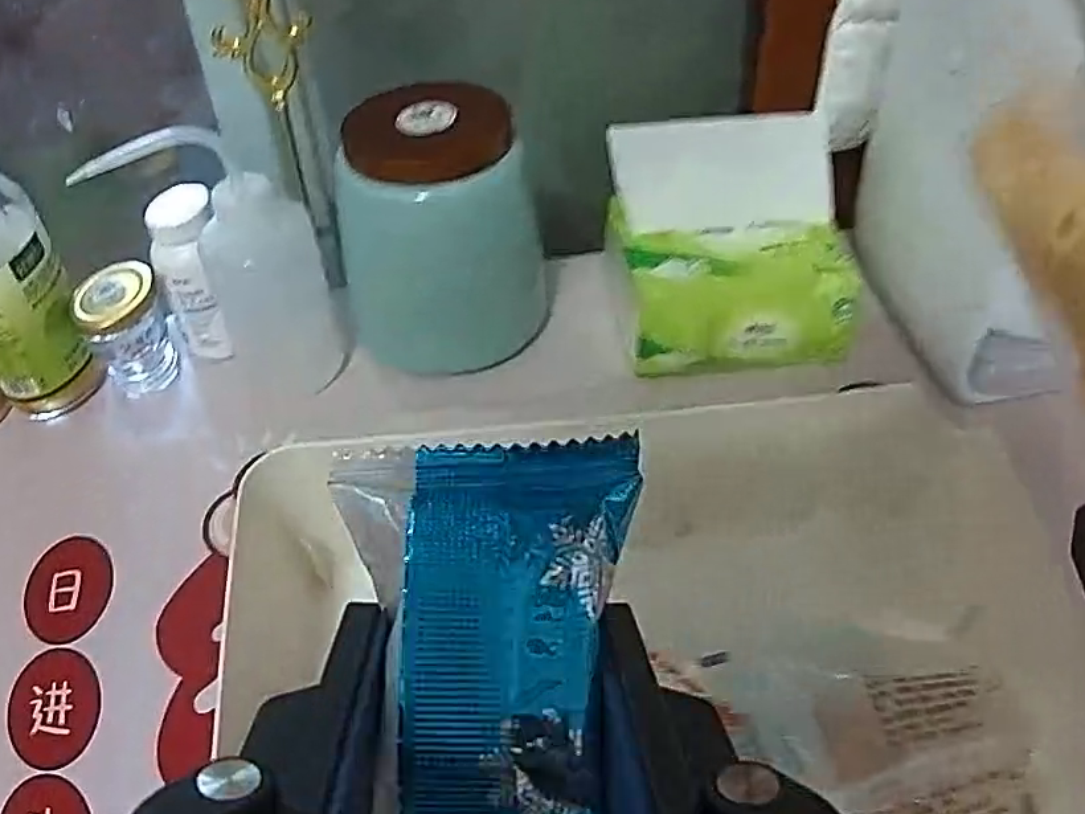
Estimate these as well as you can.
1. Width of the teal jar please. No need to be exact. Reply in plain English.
Around 100 mm across.
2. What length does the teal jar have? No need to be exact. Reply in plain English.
156 mm.
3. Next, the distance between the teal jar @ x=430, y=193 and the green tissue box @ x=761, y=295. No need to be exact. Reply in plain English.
~178 mm
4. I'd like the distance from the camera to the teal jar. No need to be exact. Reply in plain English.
About 368 mm from the camera.
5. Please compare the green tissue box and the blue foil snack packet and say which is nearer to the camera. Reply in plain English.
The blue foil snack packet, I think.
